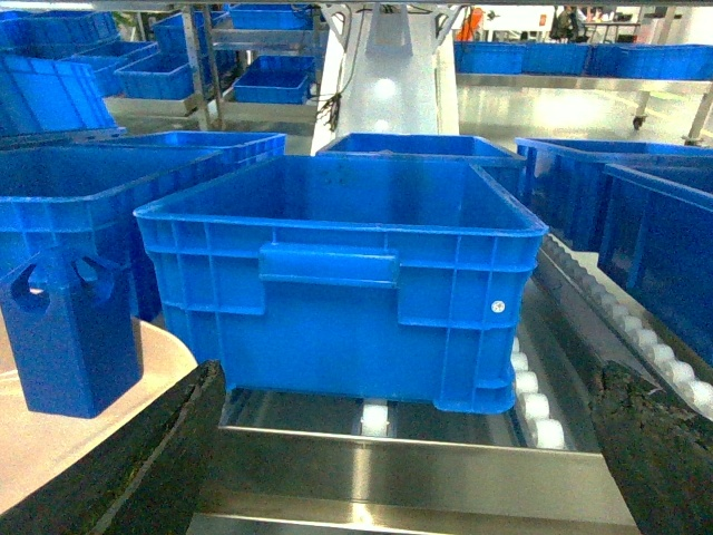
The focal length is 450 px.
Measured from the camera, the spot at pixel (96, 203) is 0.40 m away.
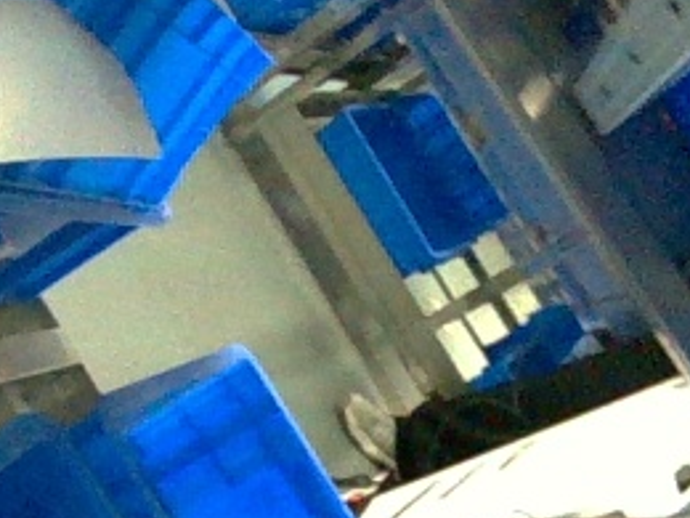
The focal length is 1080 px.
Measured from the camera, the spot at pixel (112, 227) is 0.75 m away.
